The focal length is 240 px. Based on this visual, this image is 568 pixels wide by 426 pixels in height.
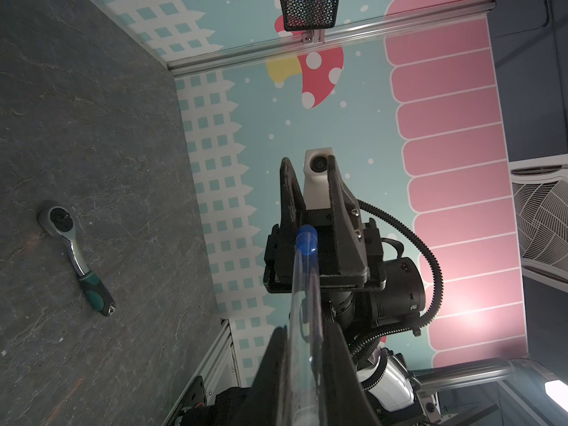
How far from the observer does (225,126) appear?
73.6 cm

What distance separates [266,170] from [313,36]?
0.377 metres

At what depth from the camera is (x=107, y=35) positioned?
1.512 ft

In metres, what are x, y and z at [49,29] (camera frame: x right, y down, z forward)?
(-0.325, -0.240, 0.353)

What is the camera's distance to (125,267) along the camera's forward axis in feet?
1.367

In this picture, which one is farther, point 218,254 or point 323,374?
point 218,254

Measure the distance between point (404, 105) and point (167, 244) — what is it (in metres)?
0.729

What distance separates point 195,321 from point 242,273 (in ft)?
0.655

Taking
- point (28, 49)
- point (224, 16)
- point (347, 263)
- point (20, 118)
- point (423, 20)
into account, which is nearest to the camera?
point (347, 263)

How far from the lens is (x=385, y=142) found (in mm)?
694

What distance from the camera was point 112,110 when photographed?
0.446 metres

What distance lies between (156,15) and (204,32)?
0.362 feet

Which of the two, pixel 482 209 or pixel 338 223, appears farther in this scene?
pixel 482 209

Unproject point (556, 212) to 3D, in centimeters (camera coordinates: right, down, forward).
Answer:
(194.1, 0.0, 153.7)

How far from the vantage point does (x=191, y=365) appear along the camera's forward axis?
21.92 inches

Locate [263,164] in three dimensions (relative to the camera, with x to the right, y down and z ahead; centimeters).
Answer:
(-5.8, -14.1, 73.4)

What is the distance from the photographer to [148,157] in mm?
523

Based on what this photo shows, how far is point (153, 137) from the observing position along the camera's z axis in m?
0.552

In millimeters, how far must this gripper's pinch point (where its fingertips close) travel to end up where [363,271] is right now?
85

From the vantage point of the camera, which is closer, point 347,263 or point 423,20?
point 347,263

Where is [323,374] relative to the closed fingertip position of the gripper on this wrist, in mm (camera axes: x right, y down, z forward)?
(3, -5, -28)

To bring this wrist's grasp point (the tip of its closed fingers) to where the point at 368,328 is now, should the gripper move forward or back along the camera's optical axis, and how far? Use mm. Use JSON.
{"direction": "forward", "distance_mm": 154}

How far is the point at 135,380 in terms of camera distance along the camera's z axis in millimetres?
400

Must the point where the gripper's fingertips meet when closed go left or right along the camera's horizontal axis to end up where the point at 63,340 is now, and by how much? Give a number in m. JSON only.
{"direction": "left", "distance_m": 0.269}

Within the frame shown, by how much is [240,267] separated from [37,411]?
0.506 m

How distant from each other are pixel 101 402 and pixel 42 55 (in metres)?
0.437

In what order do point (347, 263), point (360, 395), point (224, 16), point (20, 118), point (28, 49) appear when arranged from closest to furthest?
1. point (360, 395)
2. point (347, 263)
3. point (20, 118)
4. point (28, 49)
5. point (224, 16)
